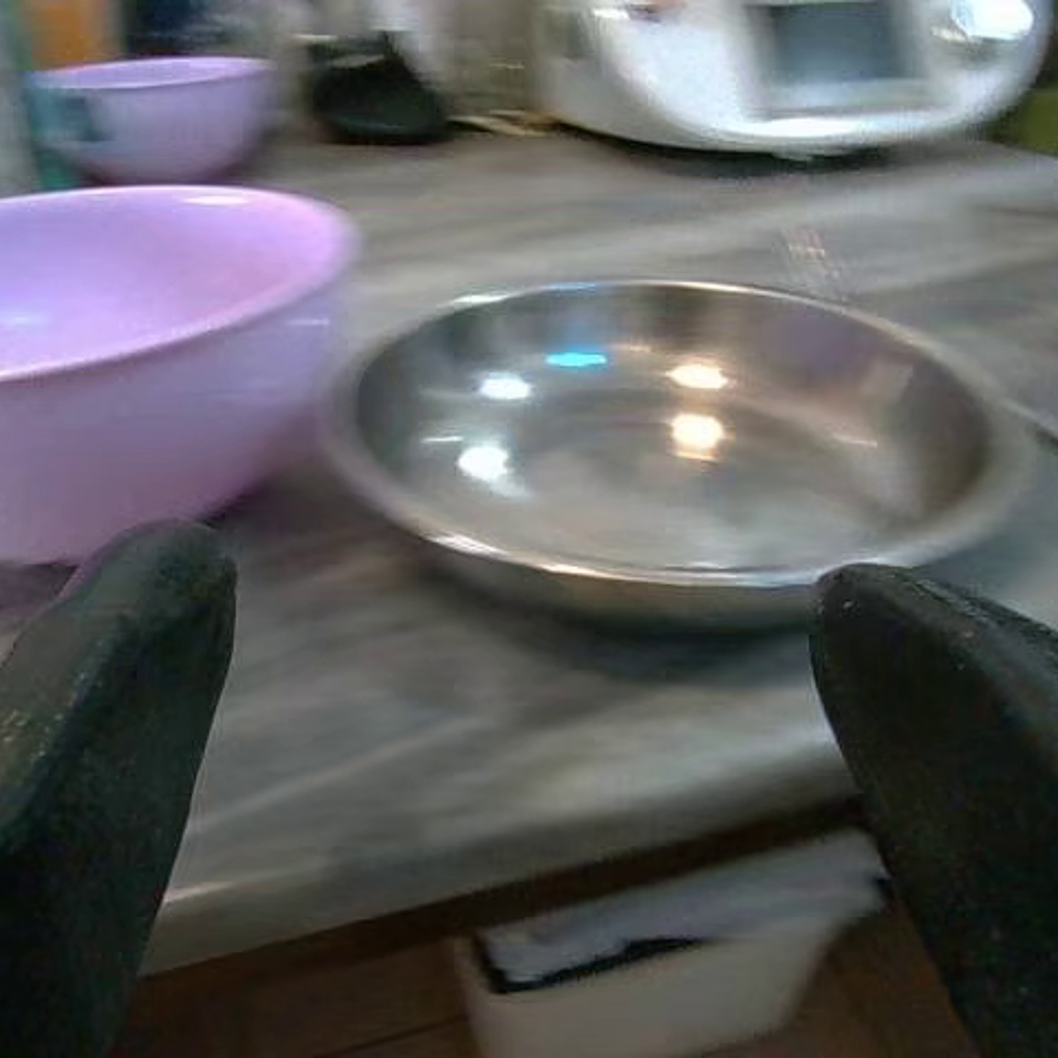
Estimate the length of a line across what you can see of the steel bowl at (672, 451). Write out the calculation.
Real size ≈ 14.8 cm
Opposite edges: (329, 423), (1023, 481)
Size in the image = √((1023 - 329)² + (481 - 423)²) = 696 px
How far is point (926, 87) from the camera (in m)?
0.52
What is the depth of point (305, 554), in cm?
21.0
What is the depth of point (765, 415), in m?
0.25
